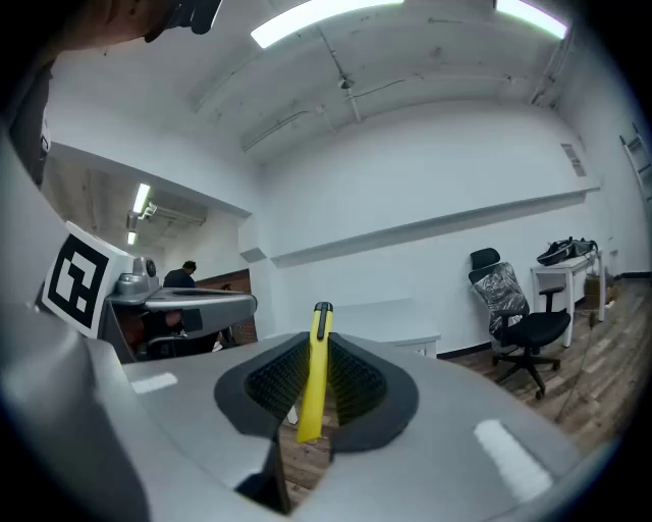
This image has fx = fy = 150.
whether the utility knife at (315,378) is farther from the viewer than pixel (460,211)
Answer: Nope.
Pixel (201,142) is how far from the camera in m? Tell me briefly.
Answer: Close to 1.30 m.
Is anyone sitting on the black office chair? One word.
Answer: No
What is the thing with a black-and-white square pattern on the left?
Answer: It is a white cube-like block with a printed fiducial marker on it.
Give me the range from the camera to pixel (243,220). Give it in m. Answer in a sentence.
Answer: It's roughly 2.06 m from the lens.
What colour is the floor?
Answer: The floor is brown with a wood-plank look.
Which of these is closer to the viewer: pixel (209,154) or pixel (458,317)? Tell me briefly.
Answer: Going with pixel (458,317).
